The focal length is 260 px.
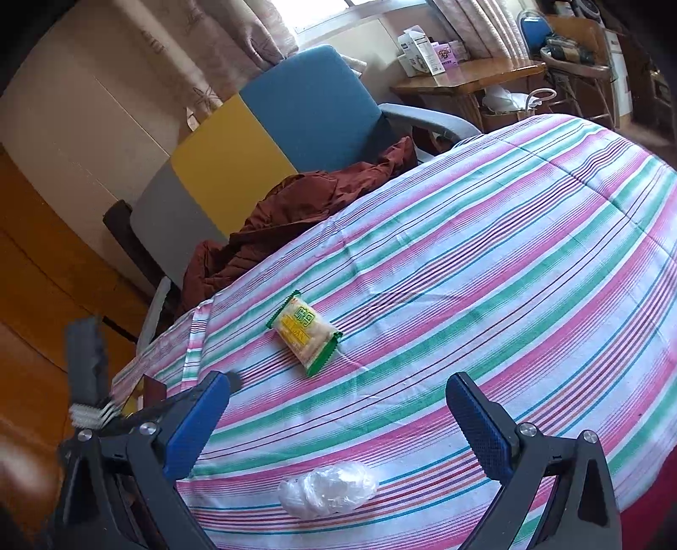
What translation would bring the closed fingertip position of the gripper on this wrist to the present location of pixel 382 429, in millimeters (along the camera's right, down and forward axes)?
(36, 73, 63)

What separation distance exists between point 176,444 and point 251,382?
0.832 feet

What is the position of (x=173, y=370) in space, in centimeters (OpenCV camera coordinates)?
(-32.5, 14.8, 43.1)

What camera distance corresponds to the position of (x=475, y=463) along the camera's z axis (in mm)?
136

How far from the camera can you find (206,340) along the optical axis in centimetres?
41.7

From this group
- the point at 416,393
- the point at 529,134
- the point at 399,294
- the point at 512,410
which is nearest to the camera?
the point at 512,410

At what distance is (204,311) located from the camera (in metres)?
0.499

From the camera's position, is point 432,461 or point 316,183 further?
point 316,183

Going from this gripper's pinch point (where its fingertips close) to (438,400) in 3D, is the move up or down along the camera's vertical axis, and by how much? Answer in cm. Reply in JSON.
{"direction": "down", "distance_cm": 4.6}

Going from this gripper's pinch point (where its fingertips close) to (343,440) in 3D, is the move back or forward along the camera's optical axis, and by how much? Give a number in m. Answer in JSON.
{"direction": "forward", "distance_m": 0.072}

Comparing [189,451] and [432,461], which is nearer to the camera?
[189,451]

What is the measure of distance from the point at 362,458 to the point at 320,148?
886mm

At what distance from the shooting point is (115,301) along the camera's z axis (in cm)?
109.2

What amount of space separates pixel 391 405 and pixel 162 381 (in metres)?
0.484

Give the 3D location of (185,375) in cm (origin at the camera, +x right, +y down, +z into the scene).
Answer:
(-26.9, 14.2, 39.0)

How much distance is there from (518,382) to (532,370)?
0.58 inches

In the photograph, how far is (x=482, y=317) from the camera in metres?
0.200

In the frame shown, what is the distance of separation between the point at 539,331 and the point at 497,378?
2.12 inches

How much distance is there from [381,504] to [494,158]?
0.449 m

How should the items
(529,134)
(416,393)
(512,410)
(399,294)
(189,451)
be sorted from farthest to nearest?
1. (529,134)
2. (399,294)
3. (416,393)
4. (512,410)
5. (189,451)

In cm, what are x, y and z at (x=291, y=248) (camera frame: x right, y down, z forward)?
(-7.7, -8.2, 43.5)

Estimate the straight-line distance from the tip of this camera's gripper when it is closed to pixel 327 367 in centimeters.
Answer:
13.6

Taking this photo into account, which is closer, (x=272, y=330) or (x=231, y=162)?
(x=272, y=330)

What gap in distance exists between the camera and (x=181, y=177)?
797mm

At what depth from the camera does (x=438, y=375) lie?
0.639ft

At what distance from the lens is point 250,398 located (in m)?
0.285

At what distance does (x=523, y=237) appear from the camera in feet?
0.707
